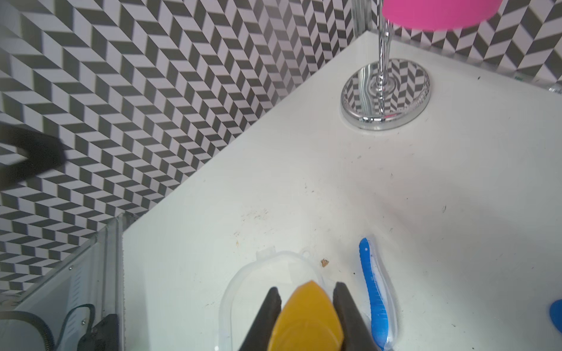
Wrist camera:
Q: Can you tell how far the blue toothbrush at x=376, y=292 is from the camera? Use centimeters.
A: 21.3 cm or so.
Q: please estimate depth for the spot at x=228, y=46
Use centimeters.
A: 39.2 cm.
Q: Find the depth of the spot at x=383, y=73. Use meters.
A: Looks like 0.326 m.
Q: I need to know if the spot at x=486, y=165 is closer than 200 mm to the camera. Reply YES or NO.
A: NO
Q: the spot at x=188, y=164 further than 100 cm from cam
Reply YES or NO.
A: NO
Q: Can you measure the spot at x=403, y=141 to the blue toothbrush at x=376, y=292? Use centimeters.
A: Looks like 21.3 cm.
